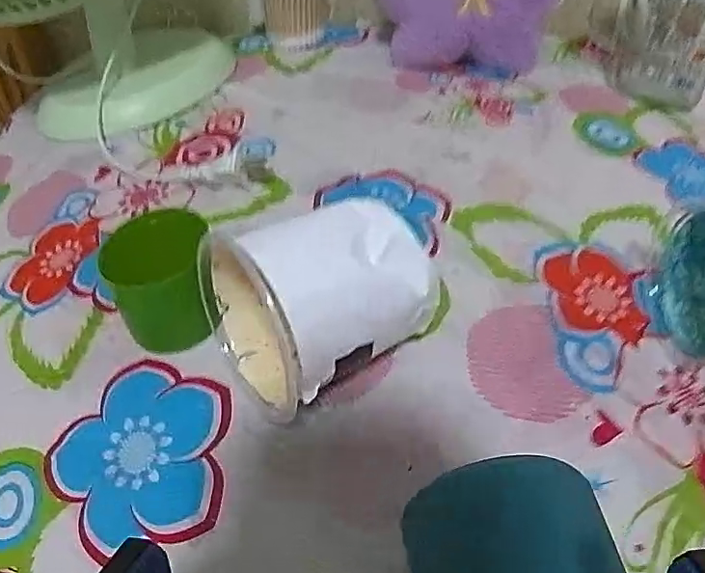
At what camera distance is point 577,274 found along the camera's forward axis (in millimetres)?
282

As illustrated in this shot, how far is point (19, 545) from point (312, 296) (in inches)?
6.20

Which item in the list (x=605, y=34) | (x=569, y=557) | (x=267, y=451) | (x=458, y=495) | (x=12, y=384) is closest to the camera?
(x=569, y=557)

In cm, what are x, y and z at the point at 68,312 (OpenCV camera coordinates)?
(-14.7, 0.9, 28.3)

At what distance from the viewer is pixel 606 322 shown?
26.0 cm

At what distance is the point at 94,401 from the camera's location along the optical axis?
244mm

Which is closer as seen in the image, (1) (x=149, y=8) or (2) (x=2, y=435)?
(2) (x=2, y=435)

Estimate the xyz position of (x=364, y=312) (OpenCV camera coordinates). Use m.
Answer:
(0.004, 0.009, 0.208)

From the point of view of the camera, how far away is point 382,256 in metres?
0.215

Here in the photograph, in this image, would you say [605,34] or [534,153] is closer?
[534,153]

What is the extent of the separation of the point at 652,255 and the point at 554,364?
4.04 inches

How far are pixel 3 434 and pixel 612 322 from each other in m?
0.290

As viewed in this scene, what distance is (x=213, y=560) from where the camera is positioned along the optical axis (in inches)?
7.59

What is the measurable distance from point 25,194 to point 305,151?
7.71 inches

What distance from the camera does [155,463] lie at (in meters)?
0.222

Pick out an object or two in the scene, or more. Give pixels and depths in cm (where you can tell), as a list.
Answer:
- small upright green cup (155, 280)
- glass jar (679, 16)
- small cotton-swab jar (295, 2): 45.4 cm
- white cup (327, 296): 20.0 cm

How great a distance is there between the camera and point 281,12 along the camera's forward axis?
46.3cm

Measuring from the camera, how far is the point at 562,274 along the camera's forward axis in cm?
28.3
